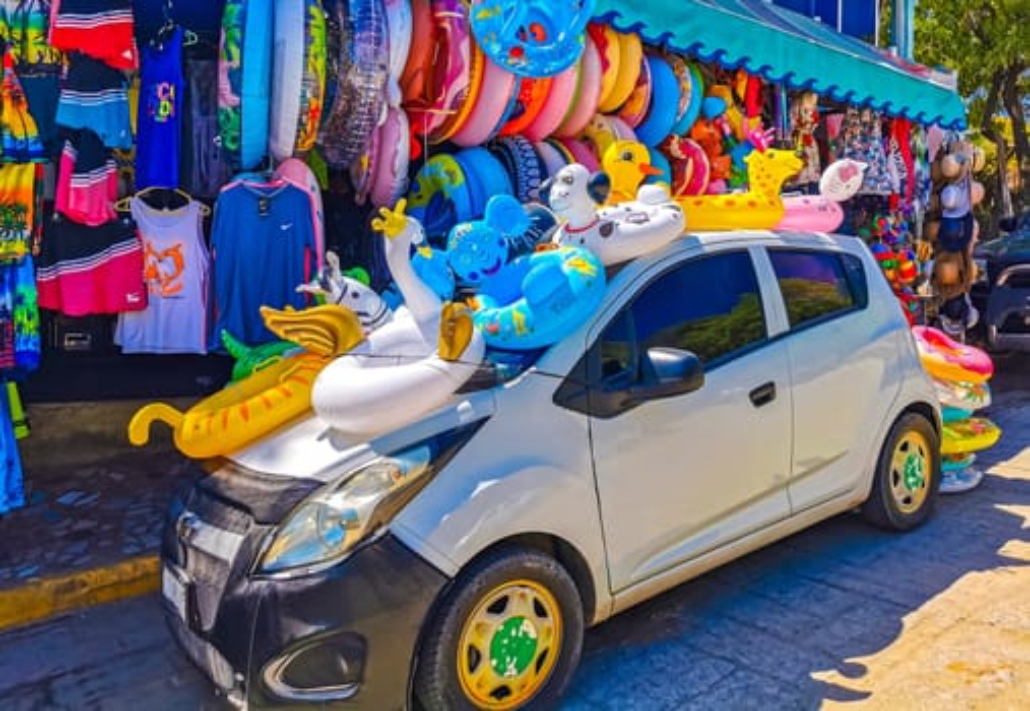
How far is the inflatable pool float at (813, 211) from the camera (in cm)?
435.5
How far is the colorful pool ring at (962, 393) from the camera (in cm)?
533.2
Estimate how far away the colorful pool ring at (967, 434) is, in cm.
532.0
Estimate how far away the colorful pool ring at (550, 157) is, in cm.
601.6
